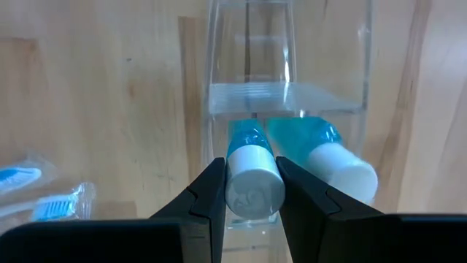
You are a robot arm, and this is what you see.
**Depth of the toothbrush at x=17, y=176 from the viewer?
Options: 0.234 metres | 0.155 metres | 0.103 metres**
0.155 metres

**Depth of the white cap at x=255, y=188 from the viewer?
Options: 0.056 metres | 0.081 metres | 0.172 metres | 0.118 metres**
0.081 metres

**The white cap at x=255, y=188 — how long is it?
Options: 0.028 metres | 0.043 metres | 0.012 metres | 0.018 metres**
0.028 metres

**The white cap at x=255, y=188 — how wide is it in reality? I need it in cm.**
1.9 centimetres

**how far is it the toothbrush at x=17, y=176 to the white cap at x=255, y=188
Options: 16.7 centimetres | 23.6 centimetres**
16.7 centimetres

